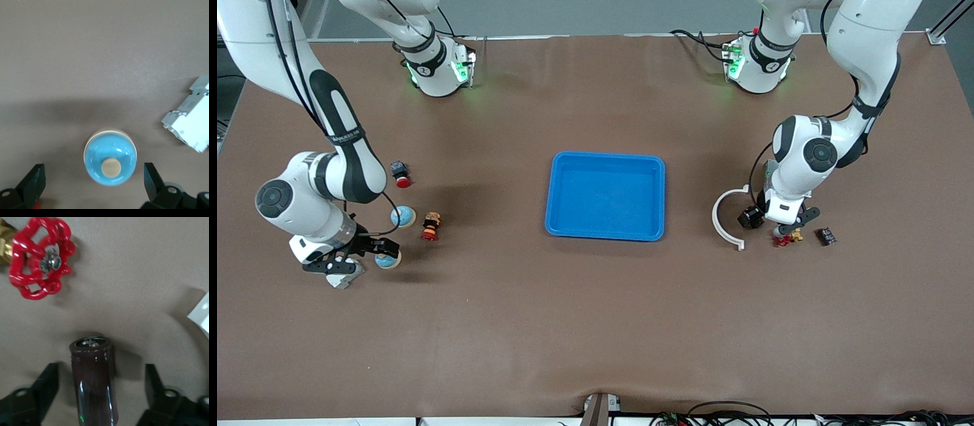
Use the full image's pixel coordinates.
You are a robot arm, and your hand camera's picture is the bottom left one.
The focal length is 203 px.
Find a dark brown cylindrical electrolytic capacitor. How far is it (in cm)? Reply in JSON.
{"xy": [94, 376], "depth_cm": 12.9}
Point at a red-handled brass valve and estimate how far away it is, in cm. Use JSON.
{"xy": [29, 253], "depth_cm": 10.4}
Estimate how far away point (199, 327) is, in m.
0.16
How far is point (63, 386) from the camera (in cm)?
16.0
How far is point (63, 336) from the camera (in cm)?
15.5
